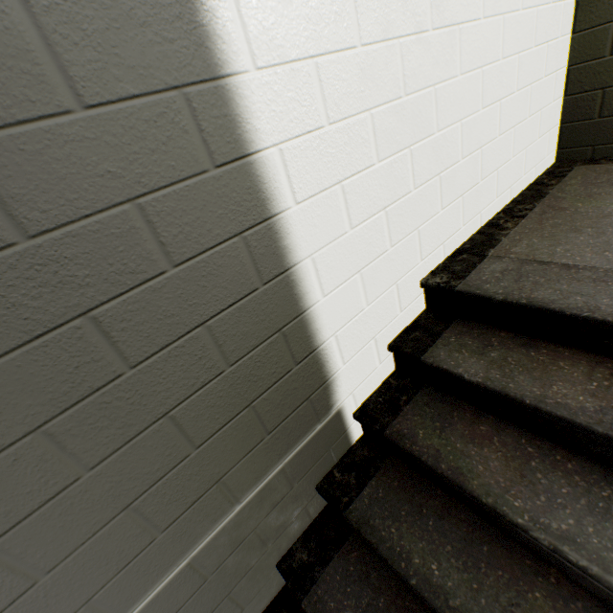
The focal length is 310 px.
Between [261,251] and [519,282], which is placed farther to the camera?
[519,282]

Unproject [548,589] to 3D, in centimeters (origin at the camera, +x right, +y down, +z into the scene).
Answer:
(71, 83, 90)

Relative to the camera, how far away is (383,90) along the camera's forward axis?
1.03 metres

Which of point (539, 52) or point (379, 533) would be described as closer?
point (379, 533)

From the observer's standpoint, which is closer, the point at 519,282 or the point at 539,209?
the point at 519,282

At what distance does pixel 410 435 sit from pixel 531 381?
1.55 ft

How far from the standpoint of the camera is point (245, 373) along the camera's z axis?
3.11ft

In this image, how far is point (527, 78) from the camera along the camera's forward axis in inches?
66.2

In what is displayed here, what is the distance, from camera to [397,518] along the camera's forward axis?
45.3 inches

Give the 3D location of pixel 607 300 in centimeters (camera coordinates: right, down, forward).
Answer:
(103, -2, 105)

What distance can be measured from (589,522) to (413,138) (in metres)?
1.35

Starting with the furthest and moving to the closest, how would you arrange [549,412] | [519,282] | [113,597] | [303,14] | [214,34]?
[519,282], [549,412], [113,597], [303,14], [214,34]

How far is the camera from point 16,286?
567 mm

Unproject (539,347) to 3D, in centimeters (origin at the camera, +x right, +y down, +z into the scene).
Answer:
(90, 16, 118)

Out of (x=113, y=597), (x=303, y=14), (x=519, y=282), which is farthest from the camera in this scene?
(x=519, y=282)

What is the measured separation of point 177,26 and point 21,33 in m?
0.27

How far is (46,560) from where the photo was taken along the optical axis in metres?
0.71

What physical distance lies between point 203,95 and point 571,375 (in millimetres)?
1387

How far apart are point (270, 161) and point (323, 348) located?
656 mm

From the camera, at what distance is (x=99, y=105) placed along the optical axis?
0.58m

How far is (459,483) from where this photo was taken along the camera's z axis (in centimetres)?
103

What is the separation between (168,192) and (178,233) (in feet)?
0.29

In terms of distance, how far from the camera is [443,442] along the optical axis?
3.80 ft
